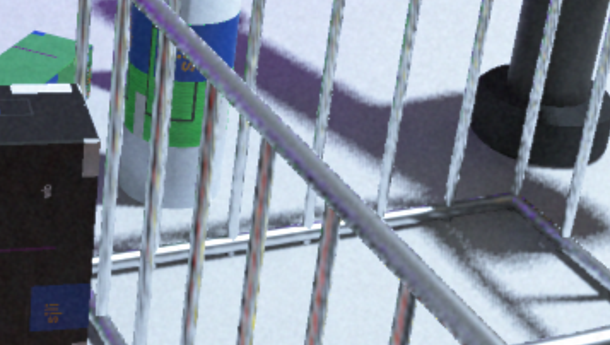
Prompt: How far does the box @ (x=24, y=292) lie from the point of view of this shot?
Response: 51.9 cm.

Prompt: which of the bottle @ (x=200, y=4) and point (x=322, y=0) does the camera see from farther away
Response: Point (x=322, y=0).

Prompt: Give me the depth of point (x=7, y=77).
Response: 86.2 cm.

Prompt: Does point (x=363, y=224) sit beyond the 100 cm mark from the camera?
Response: Nope.

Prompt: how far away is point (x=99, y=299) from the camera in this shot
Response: 70.1 cm.

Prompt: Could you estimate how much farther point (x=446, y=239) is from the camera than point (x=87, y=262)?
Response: 31.4 cm.

